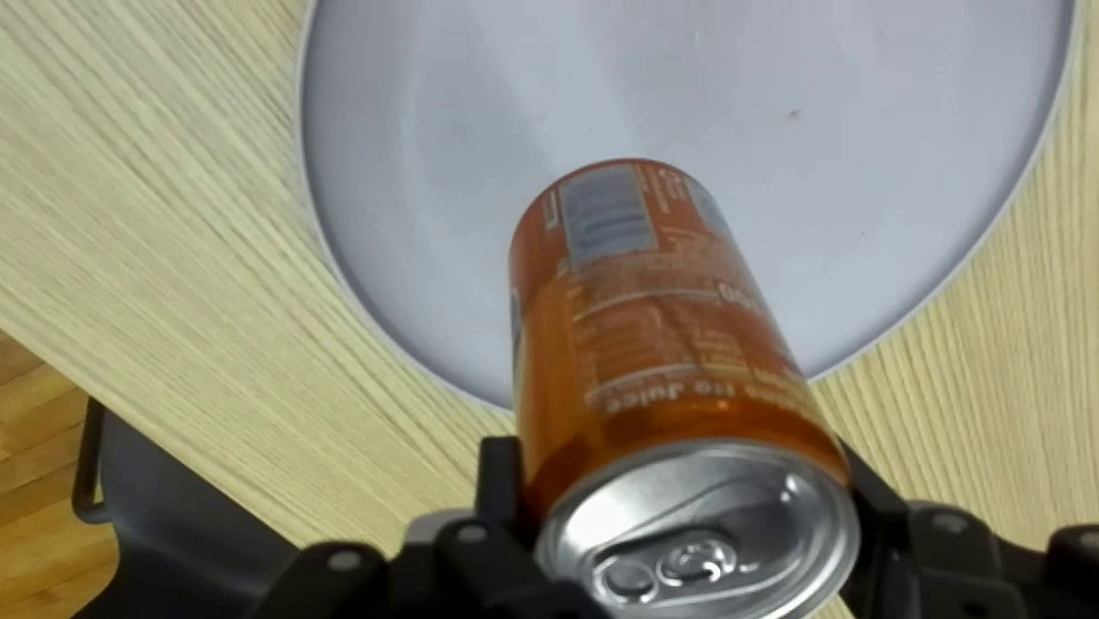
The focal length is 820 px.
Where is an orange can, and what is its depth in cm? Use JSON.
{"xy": [683, 458], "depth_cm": 11.8}
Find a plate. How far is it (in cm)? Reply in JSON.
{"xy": [852, 113], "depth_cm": 29.4}
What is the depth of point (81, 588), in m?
1.562
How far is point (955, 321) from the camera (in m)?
0.371
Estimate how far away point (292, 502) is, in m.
0.405
